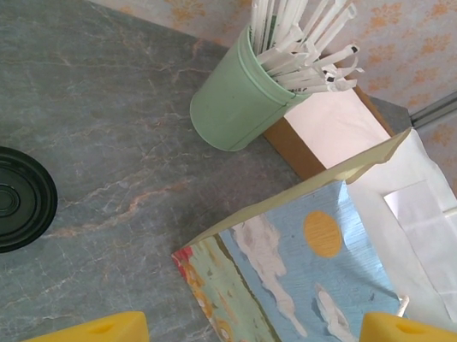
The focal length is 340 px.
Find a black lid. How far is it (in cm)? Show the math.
Pixel: (18, 193)
Edge pixels: (18, 151), (18, 248)
Size in pixels = 248 - 151 = 97 px
Actual size ≈ 8.3 cm
Distance = focal length × actual size / size in pixels = 340 × 8.3 / 97 = 29.1 cm
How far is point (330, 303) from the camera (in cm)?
22.5
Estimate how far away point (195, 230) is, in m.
0.43
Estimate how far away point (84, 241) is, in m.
0.36
